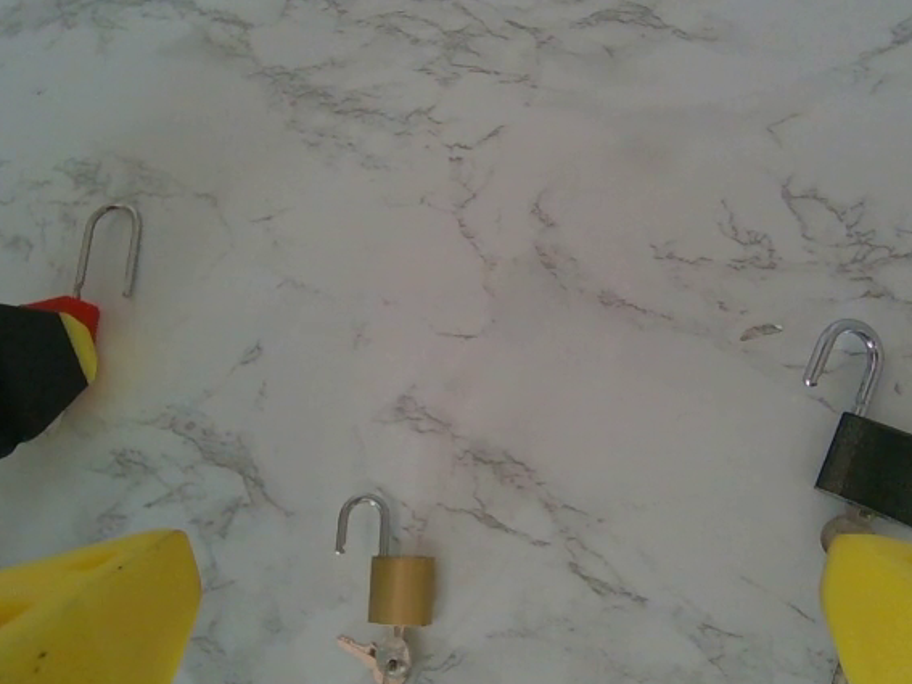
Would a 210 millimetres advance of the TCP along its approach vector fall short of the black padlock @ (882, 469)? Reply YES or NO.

NO

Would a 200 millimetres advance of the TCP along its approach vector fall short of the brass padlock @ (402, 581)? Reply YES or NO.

NO

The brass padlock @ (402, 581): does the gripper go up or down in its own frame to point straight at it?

Move down.

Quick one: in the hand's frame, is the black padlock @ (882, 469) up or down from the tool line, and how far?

Move 56 millimetres down.

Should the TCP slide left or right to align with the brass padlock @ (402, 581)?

My answer: left.

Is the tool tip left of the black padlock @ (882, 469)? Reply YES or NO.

YES

